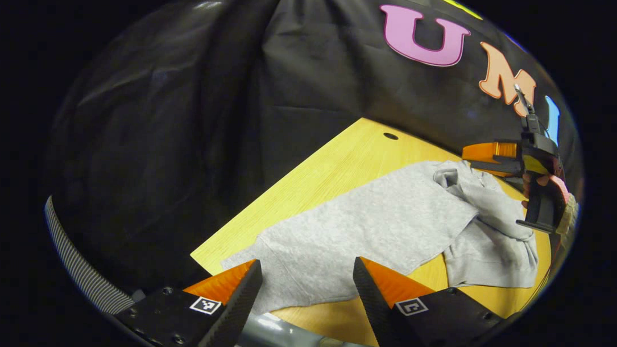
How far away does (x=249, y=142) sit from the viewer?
676 millimetres

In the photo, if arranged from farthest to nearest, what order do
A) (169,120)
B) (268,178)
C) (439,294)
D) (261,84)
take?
1. (268,178)
2. (261,84)
3. (169,120)
4. (439,294)

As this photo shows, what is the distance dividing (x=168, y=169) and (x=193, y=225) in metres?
0.213

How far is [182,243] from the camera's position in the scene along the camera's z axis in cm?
38.6

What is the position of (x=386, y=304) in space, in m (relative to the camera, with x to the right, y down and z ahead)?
(0.043, 0.080, 0.068)

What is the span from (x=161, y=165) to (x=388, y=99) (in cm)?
73.3

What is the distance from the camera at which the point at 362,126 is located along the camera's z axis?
60.0 cm

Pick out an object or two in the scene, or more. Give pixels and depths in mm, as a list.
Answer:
- wooden table [310,171]: 339 mm
- grey garment [379,228]: 232 mm

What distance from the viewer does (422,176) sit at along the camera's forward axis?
36.5cm

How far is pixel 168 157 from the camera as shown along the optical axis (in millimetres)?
312

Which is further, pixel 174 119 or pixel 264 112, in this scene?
pixel 264 112

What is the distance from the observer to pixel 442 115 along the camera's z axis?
19.63 inches

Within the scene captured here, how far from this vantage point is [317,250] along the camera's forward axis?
0.625 ft

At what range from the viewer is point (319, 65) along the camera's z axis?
0.561 meters

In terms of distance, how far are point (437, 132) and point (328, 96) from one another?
0.439m

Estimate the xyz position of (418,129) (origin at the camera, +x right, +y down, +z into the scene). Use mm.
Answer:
(413, -199, 584)

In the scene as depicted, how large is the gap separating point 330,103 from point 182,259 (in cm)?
78.3

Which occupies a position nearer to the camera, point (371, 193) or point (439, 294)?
point (439, 294)
